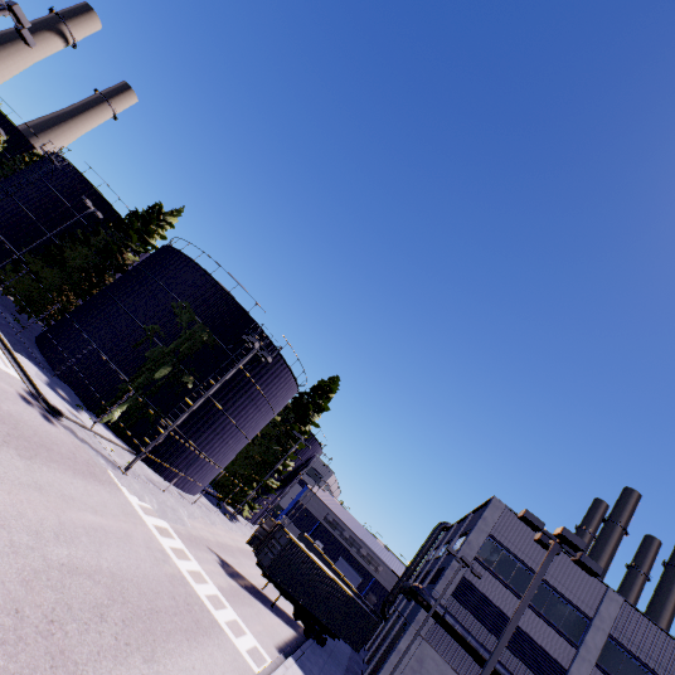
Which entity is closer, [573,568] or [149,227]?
[573,568]

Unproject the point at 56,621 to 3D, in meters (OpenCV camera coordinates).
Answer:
(-6.36, 6.37, 9.35)

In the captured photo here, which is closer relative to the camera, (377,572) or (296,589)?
(296,589)

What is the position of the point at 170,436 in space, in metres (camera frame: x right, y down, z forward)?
(-11.79, 6.87, 28.63)

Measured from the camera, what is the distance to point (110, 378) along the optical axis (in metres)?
27.2

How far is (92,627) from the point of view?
33.6 ft

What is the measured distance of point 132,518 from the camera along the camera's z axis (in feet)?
60.5

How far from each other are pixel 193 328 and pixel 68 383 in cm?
865

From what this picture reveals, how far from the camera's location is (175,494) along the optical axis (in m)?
28.5

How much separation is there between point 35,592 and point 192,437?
67.3 ft

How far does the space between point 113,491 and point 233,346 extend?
1325 centimetres

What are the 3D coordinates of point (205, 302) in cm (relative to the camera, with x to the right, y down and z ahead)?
(-989, -268, 2994)

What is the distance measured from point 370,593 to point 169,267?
6229 centimetres

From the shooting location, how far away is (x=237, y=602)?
21.5m

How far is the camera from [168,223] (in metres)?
37.7

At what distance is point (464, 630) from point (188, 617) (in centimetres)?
1793

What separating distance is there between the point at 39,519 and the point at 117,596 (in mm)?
3240

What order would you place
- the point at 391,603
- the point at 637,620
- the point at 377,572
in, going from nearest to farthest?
the point at 637,620, the point at 391,603, the point at 377,572

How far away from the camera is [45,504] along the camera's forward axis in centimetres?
1298

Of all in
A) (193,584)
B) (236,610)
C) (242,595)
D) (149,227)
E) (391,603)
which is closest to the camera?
(193,584)

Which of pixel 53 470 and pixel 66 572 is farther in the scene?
pixel 53 470

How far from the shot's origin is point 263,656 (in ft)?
60.8

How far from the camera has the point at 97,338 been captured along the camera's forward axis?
28249 mm
